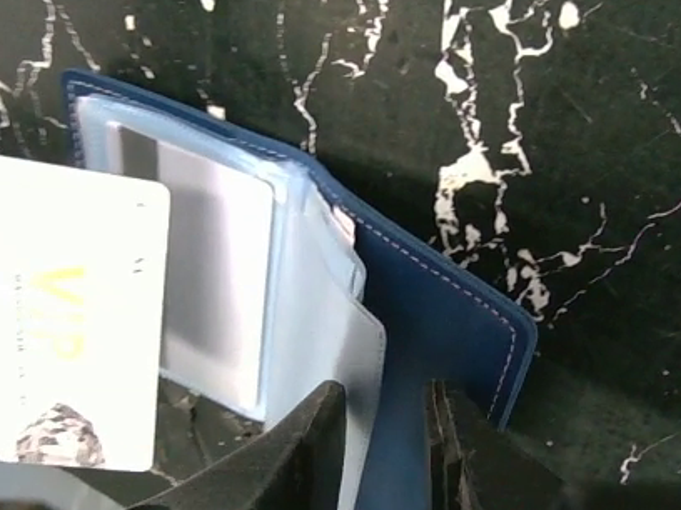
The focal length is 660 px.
Which image half, left or right, should the arm drop a lid in so it shares a side with the part of the open card holder at pixel (451,330)?
Answer:
right
Fill the blank with left or right so the sentence is incorrect for the camera view: 'The gripper is not to the ___ of the credit card at pixel (42,314).'
Answer:
right
From which side should air be blown at the open card holder at pixel (451,330) to move it toward the photo's middle, left or right?
Answer:
right
